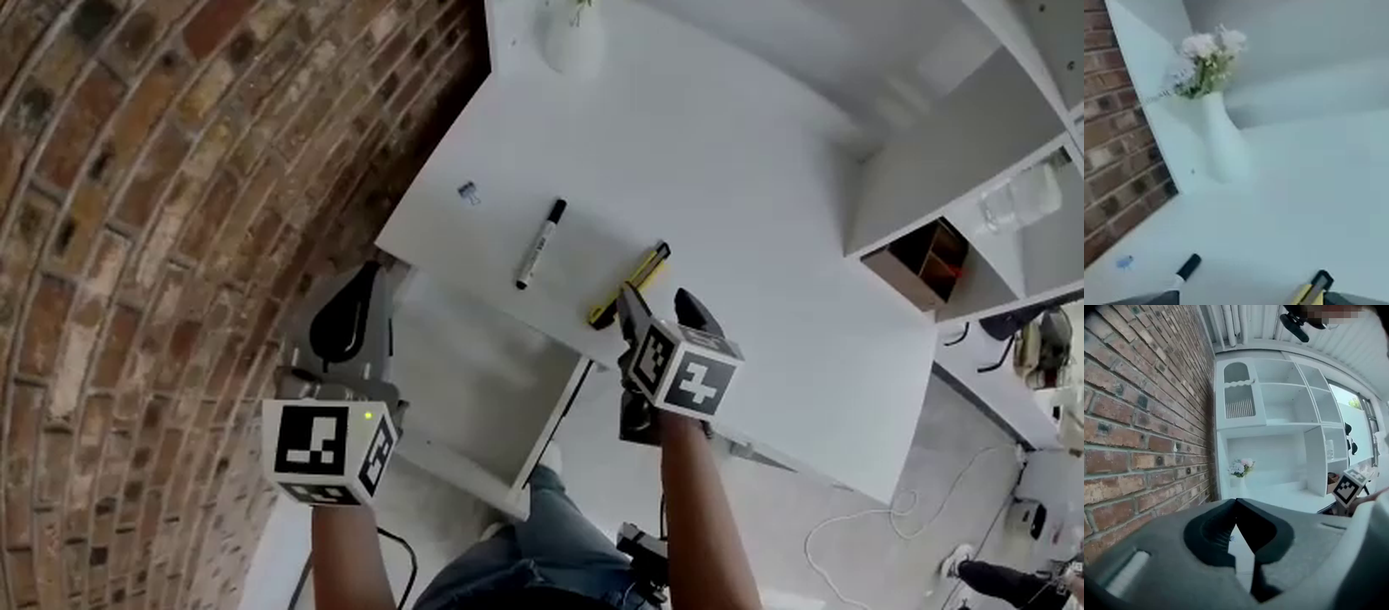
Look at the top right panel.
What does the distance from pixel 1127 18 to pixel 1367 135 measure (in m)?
0.598

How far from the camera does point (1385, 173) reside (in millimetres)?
338

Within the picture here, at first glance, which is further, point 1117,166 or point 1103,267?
point 1117,166

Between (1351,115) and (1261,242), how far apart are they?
357 mm

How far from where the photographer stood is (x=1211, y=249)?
296 millimetres

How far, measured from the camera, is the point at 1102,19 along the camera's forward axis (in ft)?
1.747

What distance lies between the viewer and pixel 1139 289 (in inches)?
10.01

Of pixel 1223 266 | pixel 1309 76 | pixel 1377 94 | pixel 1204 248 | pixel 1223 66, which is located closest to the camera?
pixel 1223 266

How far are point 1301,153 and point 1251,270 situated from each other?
37.1 cm

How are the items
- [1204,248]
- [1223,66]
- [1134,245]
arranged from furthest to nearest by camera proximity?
1. [1223,66]
2. [1134,245]
3. [1204,248]

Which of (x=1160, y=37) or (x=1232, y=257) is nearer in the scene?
(x=1232, y=257)

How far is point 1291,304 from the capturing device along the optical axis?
171 mm

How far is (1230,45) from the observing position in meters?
0.413

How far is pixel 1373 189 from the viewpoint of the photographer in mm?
307

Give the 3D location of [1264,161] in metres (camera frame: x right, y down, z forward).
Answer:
(0.073, 0.024, 0.560)

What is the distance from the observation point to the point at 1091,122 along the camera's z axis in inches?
19.73

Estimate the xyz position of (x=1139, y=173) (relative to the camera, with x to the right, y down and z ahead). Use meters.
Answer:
(-0.273, 0.054, 0.594)

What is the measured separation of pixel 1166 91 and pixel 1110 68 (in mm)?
235

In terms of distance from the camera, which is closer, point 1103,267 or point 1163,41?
point 1103,267

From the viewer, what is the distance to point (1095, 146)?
1.648 ft

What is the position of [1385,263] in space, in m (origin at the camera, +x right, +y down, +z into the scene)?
(0.154, 0.111, 0.181)

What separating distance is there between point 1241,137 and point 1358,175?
0.867ft

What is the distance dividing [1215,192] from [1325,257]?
301 millimetres
